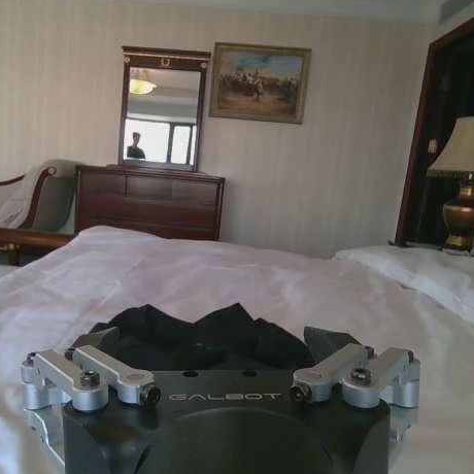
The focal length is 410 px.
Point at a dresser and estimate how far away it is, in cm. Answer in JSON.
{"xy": [164, 203], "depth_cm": 308.1}
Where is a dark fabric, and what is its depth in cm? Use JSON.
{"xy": [226, 340], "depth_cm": 54.8}
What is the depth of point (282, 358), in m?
0.527
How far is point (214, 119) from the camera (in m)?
3.425
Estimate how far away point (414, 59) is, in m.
3.270
